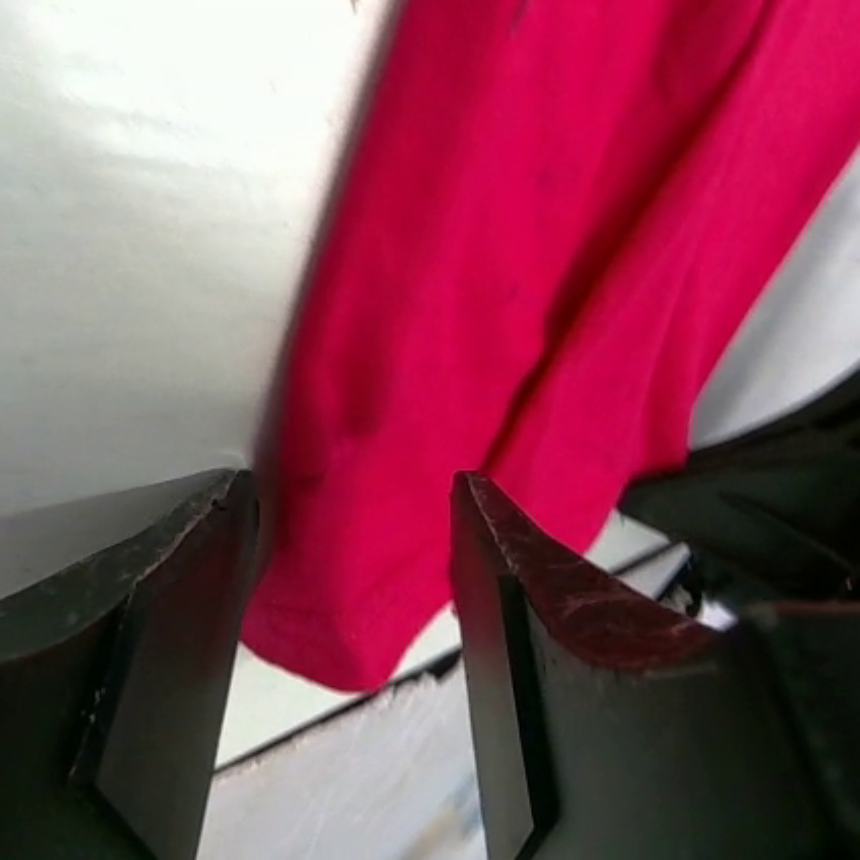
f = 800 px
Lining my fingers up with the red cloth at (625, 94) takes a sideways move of 5 centimetres to the right.
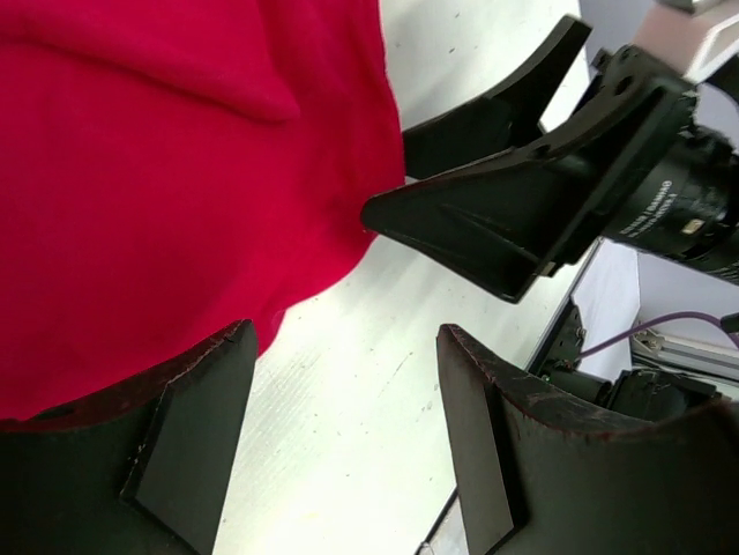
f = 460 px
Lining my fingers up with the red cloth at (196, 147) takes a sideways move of 6 centimetres to the left.
